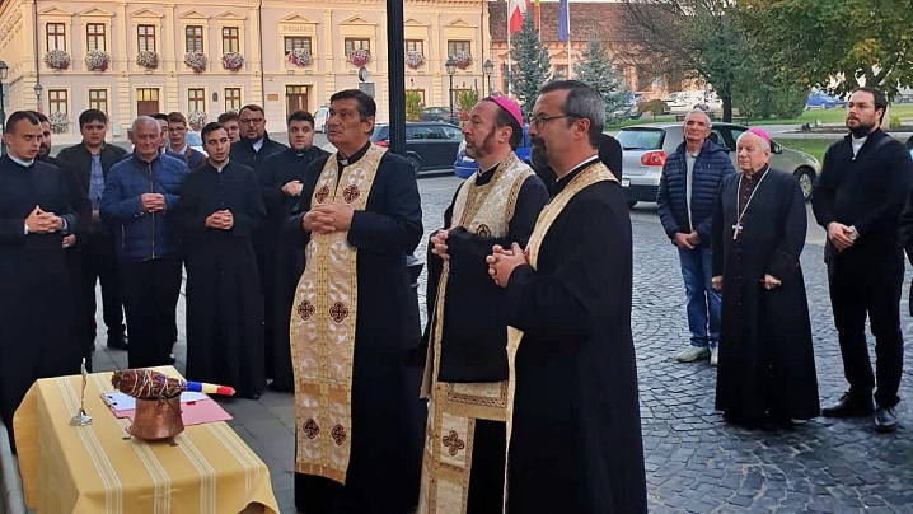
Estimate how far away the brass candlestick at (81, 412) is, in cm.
402.7
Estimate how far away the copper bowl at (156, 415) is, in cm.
374.2
